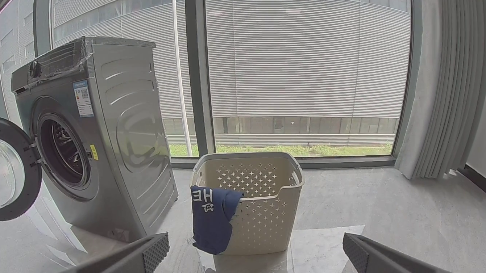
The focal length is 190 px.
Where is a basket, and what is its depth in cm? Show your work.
Position in the image: (270, 180)
Edge pixels: (246, 153), (249, 254)
Size in the image = √((249 − 246)² + (254 − 153)²) = 101 px
True size ≈ 41.7 cm
Depth = focal length × true size ÷ size in the image = 190 × 41.7 ÷ 101 = 78.4 cm
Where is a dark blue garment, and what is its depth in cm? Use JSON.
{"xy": [215, 205], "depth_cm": 53.5}
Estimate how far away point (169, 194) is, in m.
0.930
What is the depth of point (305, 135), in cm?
131.9
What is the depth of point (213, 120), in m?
1.290
